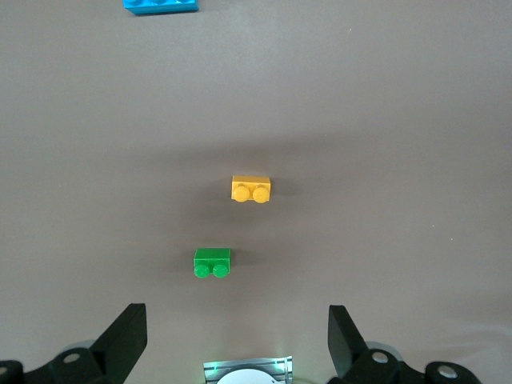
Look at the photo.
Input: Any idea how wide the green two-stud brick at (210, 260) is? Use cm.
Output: That'd be about 6 cm.
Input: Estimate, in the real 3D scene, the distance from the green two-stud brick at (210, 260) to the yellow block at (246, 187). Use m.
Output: 0.15 m or so.
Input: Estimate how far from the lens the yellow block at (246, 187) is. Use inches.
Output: Maybe 19 in.
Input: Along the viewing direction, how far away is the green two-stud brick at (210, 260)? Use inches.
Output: It's about 22 in away.
